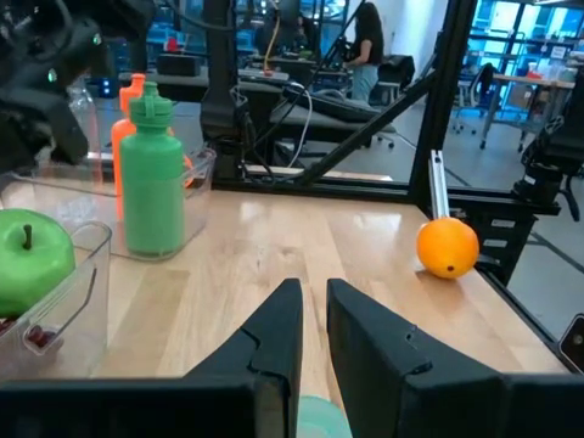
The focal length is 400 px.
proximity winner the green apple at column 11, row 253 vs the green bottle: green apple
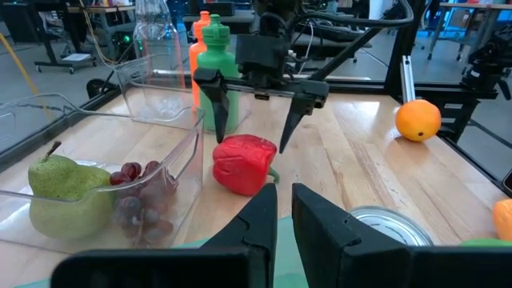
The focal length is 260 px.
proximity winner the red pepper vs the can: can
